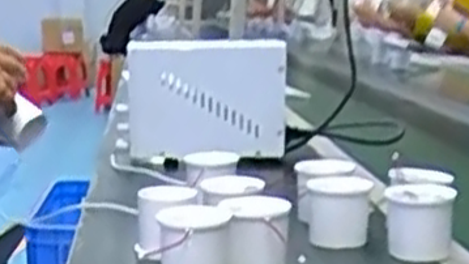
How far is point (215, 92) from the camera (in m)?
1.085
